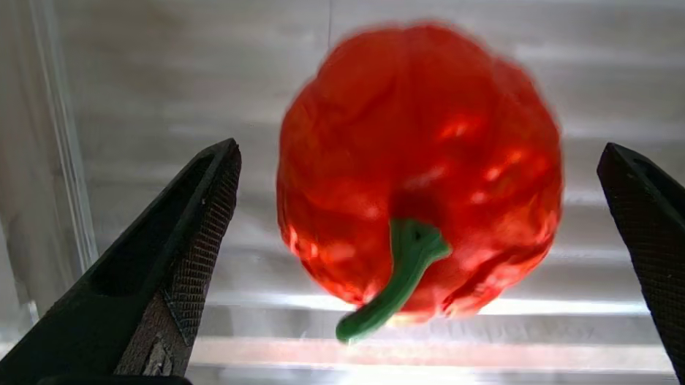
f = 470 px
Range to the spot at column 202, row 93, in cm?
around 18.2 centimeters
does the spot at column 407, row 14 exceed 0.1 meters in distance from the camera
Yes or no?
yes
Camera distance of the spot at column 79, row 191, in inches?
around 7.9 inches
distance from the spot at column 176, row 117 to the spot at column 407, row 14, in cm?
around 9.5 centimeters
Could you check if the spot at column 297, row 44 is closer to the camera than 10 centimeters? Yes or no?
no
